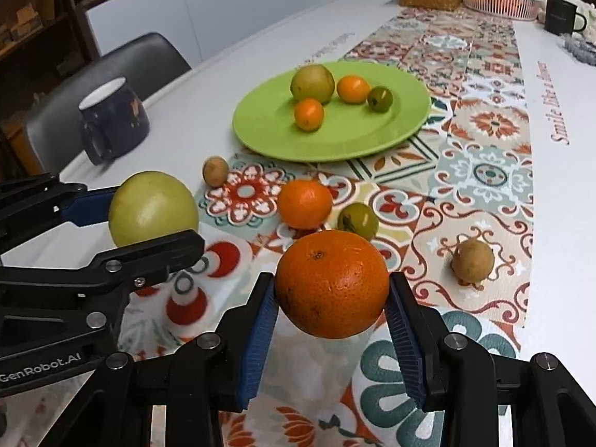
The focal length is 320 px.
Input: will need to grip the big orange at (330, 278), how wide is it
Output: It measures about 3.9 cm.
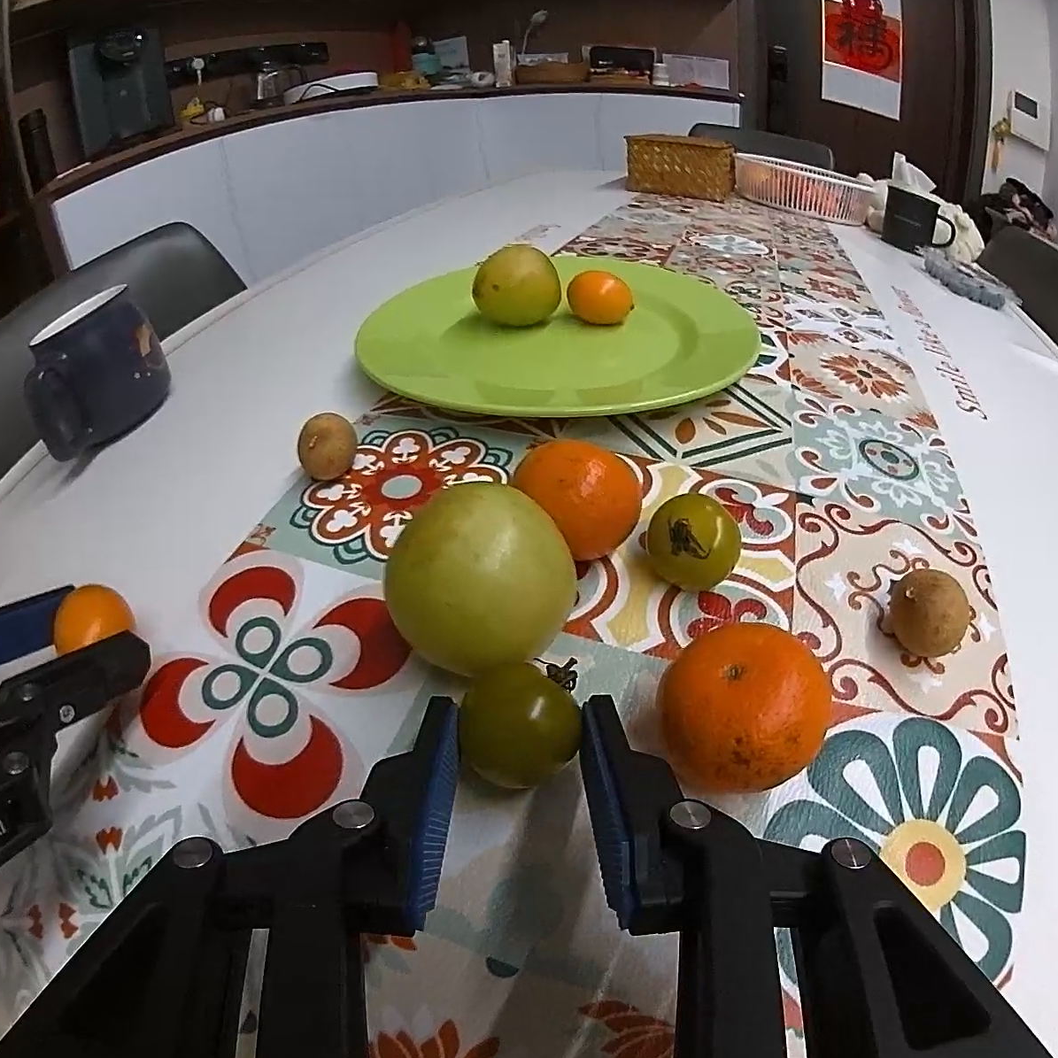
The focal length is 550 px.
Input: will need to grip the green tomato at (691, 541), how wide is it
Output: It measures about 2.8 cm.
